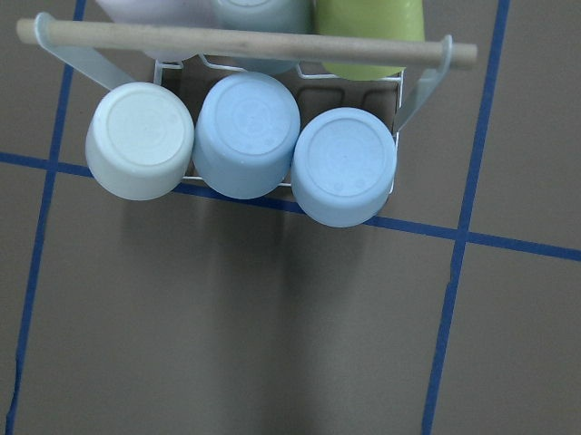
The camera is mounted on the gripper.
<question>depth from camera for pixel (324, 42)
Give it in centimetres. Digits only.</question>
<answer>21.9</answer>
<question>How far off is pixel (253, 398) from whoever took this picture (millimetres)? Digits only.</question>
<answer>399</answer>
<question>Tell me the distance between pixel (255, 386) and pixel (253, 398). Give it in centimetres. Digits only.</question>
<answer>1.1</answer>
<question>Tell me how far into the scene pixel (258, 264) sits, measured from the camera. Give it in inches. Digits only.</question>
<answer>15.7</answer>
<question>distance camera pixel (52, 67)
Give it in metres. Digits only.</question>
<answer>0.414</answer>
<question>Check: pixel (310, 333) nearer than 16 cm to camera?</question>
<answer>Nope</answer>
